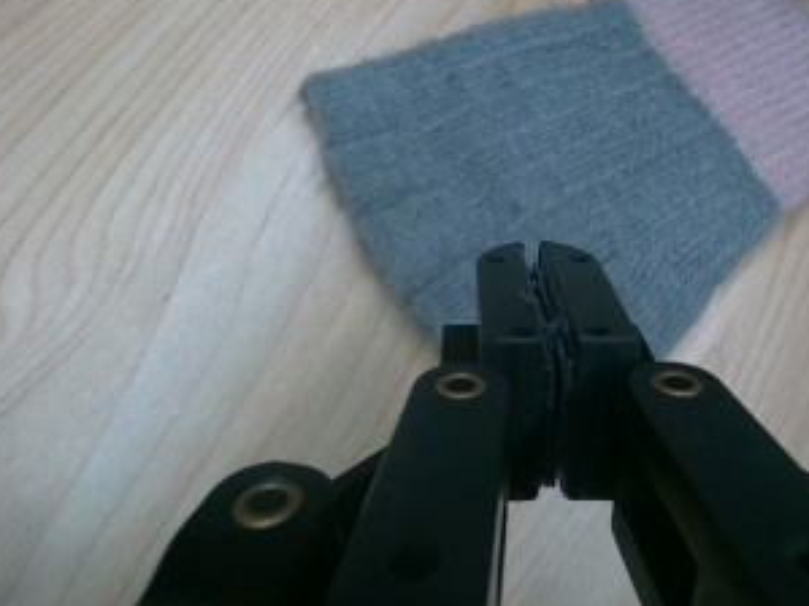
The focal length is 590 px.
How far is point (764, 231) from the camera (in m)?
0.168
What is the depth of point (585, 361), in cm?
8.3
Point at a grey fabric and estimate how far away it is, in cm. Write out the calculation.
Location: (523, 133)
Edges: (370, 248), (731, 143)
Span in the image = sqrt((731 - 370)^2 + (248 - 143)^2) = 376 px
Physical span ≈ 10.7 cm
Depth = focal length * physical span / span in the image = 590 * 10.7 / 376 = 16.8 cm
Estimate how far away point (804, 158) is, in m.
0.171
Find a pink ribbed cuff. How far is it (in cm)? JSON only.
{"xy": [734, 33], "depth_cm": 17.6}
